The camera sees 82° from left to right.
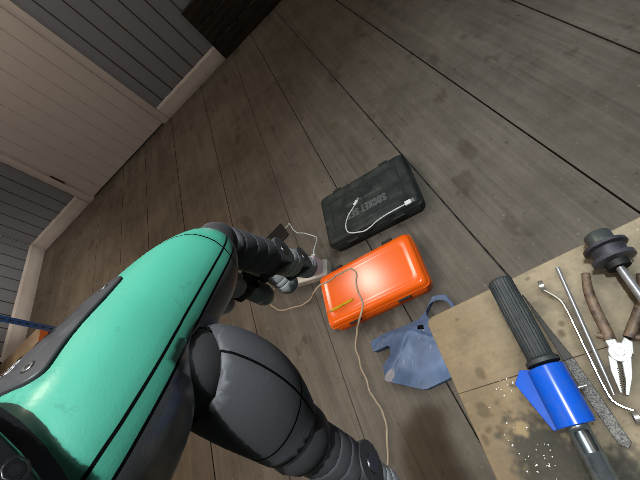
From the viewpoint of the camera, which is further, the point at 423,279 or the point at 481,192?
the point at 481,192

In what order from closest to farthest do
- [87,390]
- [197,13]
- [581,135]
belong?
1. [87,390]
2. [581,135]
3. [197,13]

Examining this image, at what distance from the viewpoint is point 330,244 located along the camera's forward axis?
109.3cm

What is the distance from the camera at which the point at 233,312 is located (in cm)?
129.9

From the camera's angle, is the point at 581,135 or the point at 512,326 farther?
the point at 581,135

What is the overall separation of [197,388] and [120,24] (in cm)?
252.7

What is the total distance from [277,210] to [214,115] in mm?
993

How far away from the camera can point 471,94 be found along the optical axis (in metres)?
1.091

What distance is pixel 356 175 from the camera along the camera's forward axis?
1225 millimetres

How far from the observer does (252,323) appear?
1223 mm

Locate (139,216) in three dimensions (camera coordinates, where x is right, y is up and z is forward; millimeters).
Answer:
(-1031, 134, 2088)

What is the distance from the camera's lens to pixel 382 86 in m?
1.334

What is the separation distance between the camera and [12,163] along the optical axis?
231.8 cm

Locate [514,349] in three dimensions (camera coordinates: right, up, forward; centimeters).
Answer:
(27.2, -15.3, 51.1)

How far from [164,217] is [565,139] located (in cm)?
174.0

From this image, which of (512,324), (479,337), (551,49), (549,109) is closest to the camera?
(512,324)

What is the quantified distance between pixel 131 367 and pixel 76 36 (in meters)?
2.573

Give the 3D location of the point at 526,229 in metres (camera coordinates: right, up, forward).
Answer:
(0.474, 0.024, 0.840)

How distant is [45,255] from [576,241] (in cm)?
330.9

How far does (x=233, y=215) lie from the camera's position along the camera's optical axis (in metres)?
1.547

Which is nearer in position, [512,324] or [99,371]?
[99,371]

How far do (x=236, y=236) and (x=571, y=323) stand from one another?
50.2cm

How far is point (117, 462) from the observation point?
64 millimetres
